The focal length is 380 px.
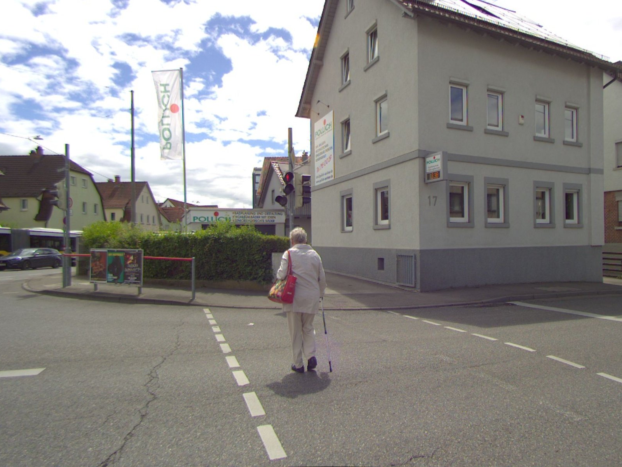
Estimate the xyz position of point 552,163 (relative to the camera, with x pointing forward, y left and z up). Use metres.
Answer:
(14.03, -9.17, 2.57)

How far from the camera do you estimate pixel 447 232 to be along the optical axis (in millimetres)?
12178

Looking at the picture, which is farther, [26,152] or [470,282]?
[26,152]

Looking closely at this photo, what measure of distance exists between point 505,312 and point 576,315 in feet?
4.56

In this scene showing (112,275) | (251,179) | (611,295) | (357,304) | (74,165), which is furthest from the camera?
(251,179)

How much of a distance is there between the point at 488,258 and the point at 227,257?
8582 mm

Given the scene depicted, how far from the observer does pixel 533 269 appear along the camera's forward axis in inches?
532

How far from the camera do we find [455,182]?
12528 mm

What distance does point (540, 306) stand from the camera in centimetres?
908

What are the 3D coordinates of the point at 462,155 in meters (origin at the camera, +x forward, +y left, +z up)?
(12.39, -5.02, 2.47)

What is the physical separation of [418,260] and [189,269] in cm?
659

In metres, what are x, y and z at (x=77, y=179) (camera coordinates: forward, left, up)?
(44.79, 26.15, 5.79)

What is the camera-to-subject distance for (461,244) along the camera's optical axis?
12.4m

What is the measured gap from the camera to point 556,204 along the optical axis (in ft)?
46.5

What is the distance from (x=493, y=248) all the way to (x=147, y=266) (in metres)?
11.3

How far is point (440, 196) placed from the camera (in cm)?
1206

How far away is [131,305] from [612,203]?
2294 centimetres

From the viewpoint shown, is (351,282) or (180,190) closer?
(351,282)

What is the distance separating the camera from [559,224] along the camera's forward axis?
46.6ft

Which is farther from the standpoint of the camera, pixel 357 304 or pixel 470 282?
pixel 470 282

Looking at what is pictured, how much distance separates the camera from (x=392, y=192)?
1286cm

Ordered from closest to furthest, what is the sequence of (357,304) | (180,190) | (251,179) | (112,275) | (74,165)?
1. (357,304)
2. (112,275)
3. (180,190)
4. (74,165)
5. (251,179)

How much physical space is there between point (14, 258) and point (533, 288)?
28900mm
